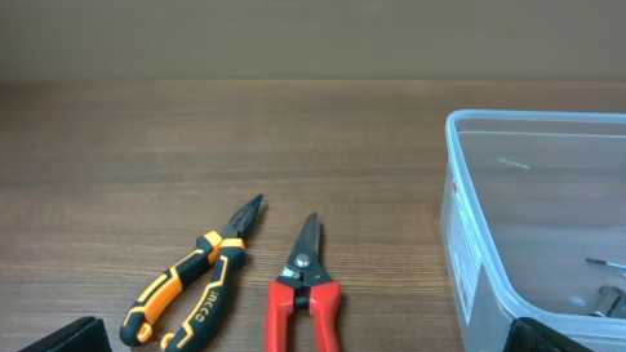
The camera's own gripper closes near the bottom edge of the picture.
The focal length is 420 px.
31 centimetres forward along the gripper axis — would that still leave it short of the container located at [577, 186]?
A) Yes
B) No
B
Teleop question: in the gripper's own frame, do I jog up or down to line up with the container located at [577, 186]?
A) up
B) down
B
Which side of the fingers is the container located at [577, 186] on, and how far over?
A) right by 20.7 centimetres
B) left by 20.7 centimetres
A
